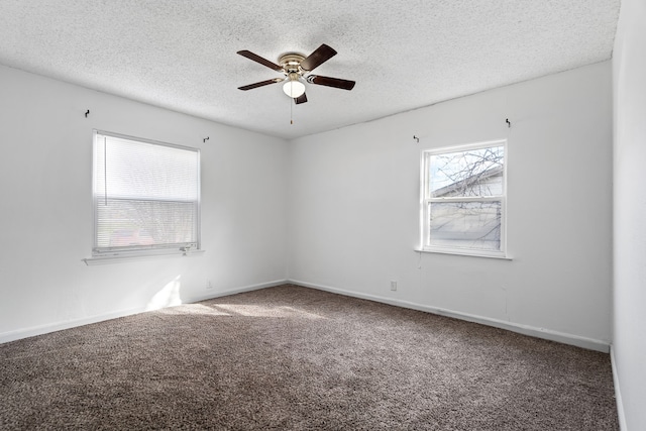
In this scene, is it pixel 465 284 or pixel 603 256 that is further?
pixel 465 284

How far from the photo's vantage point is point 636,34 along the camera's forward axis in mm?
1456

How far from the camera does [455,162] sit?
12.9 ft

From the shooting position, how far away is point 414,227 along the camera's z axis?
4160 millimetres

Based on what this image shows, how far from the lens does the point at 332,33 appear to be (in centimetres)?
245

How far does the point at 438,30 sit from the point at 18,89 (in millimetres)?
3773

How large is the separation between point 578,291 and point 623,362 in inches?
48.9

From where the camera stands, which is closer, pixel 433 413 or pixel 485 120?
pixel 433 413

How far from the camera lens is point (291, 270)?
18.8 ft

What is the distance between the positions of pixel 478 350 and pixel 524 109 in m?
2.34

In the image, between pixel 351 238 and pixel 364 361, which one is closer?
pixel 364 361

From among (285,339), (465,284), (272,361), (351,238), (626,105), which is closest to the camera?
(626,105)

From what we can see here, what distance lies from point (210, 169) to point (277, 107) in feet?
4.44

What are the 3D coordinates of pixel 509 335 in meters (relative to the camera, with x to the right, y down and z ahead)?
(1.80, 1.16, 3.22)

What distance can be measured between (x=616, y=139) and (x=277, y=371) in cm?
305

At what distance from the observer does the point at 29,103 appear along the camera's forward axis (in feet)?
10.5

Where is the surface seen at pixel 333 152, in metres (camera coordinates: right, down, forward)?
(0.16, -0.96, 5.12)

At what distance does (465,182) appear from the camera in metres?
3.84

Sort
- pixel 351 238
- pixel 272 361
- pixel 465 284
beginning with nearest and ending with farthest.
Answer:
pixel 272 361 → pixel 465 284 → pixel 351 238

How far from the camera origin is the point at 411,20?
2.29 metres

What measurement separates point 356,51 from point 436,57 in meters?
0.68

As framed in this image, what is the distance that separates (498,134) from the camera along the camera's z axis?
3.47 meters

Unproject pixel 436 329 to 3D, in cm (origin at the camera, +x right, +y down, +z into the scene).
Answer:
(116, 117, 341)
